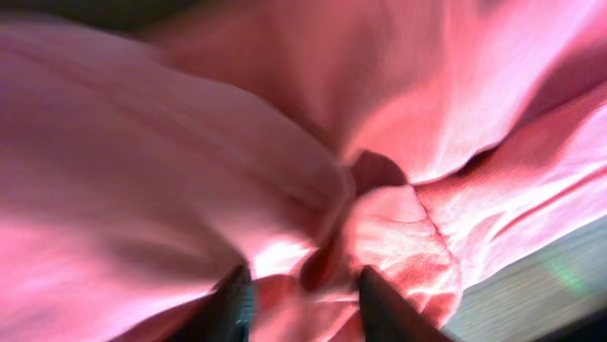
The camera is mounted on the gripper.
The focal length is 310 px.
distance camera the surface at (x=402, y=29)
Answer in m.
The camera is separated from the surface at (x=402, y=29) by 0.073 meters.

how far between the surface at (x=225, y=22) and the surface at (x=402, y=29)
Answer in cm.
The estimated distance from the surface at (x=402, y=29) to the surface at (x=225, y=22) is 4.3 centimeters.

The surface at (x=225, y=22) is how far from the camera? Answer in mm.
The distance between the lens and the surface at (x=225, y=22) is 76 millimeters.

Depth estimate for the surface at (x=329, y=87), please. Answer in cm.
The camera sees the surface at (x=329, y=87) at a depth of 8.2 centimeters.

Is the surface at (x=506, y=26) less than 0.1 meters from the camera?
yes

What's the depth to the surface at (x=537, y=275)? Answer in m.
The surface at (x=537, y=275) appears at a camera distance of 0.193 meters.

